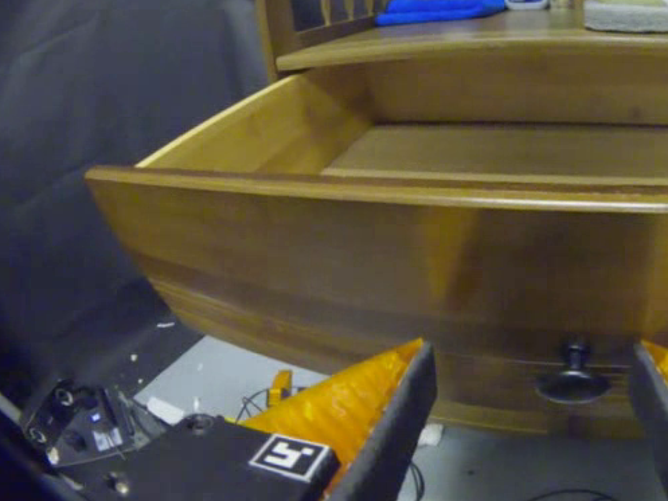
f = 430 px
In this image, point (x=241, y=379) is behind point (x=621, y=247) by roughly 0.81 m.
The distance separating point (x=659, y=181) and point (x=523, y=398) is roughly 0.23 m.
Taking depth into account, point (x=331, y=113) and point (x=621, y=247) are 0.35 m apart.
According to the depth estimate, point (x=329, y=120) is 0.41 m from the camera.
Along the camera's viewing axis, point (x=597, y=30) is 0.23 m out.
